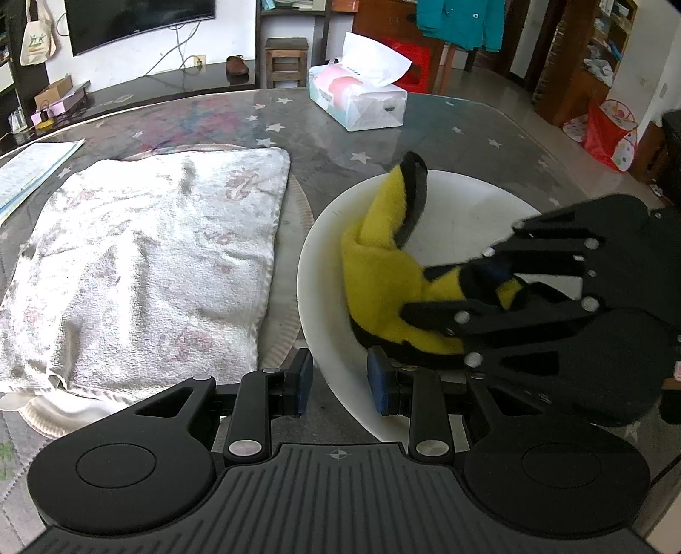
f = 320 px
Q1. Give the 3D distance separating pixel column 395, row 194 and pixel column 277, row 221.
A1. Around 0.110 m.

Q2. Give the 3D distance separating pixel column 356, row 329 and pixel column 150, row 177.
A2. Around 0.268 m.

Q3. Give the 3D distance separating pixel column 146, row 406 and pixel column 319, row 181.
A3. Around 0.258 m.

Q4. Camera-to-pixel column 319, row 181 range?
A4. Around 0.292 m.

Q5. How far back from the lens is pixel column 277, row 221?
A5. Around 0.254 m.

